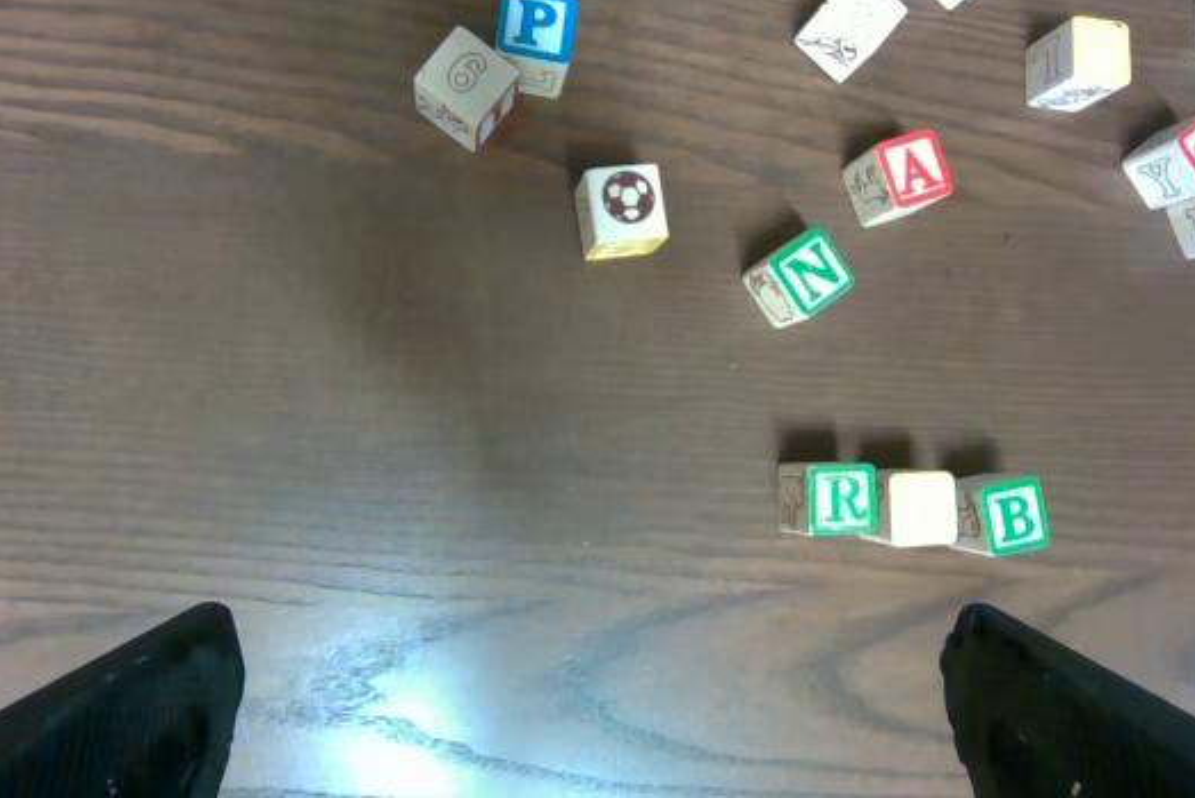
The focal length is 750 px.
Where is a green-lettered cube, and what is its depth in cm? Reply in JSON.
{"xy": [800, 280], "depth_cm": 30.5}
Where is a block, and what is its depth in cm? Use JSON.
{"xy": [538, 10], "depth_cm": 29.5}
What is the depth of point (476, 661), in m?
0.302
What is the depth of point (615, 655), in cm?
31.2
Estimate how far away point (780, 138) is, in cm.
34.1
